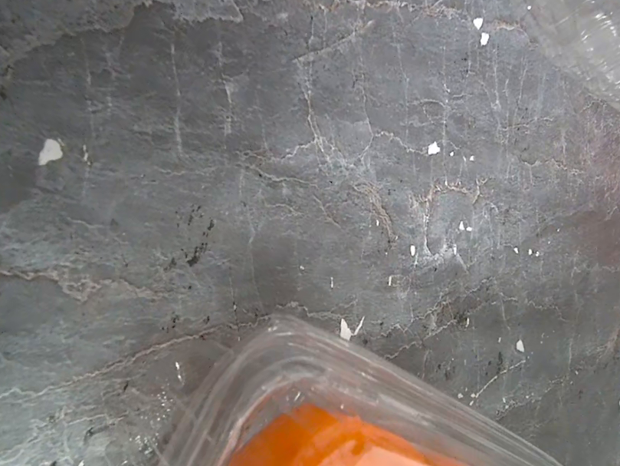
Is the point at (474, 299) further away from the camera than the point at (130, 79)? (Y/N) -> Y
Is the point at (162, 37) further away from the camera than the point at (542, 371)? (Y/N) -> N
Is the point at (398, 354) further away from the camera than the point at (75, 306)? (Y/N) -> Y
